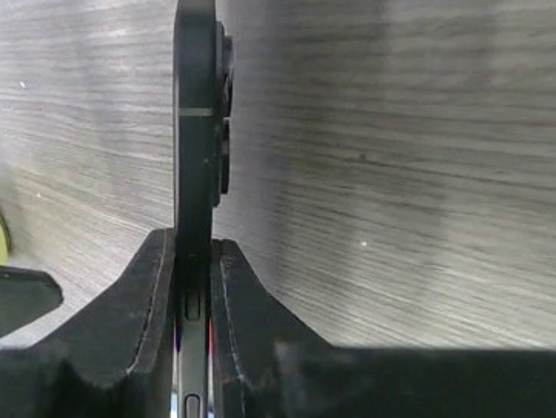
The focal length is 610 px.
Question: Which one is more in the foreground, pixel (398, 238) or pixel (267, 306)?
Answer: It looks like pixel (267, 306) is nearer.

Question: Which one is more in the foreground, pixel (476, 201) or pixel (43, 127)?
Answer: It looks like pixel (476, 201) is nearer.

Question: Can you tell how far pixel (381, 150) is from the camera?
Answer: Somewhere near 15.8 cm.

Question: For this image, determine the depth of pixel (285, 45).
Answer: Around 16.6 cm.

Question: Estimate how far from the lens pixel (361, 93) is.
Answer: Estimated at 15.5 cm.

